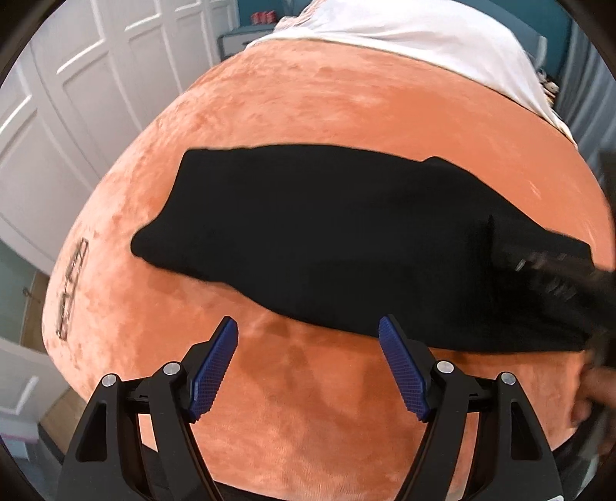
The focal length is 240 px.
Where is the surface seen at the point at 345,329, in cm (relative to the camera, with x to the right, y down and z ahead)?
(2.6, 4.9, 16.1)

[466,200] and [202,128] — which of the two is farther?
[202,128]

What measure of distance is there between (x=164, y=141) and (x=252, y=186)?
236 mm

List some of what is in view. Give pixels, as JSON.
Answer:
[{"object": "white sheet", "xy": [423, 34]}]

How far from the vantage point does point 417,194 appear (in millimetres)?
198

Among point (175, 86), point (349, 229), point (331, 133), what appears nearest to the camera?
point (349, 229)

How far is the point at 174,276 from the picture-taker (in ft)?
0.62

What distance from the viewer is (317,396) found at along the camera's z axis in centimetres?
14.6

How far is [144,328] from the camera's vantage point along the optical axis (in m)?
0.17

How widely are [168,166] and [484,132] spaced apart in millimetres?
551

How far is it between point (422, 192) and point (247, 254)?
0.17m

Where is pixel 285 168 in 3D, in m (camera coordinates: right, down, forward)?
(-0.022, -0.087, 0.212)

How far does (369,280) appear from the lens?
167 mm

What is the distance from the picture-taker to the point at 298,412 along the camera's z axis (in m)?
0.14

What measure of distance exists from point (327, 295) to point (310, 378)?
6.1 centimetres

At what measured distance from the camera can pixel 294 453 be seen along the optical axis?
0.411 ft

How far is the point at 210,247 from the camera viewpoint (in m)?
0.18

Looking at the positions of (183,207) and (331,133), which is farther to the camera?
(331,133)
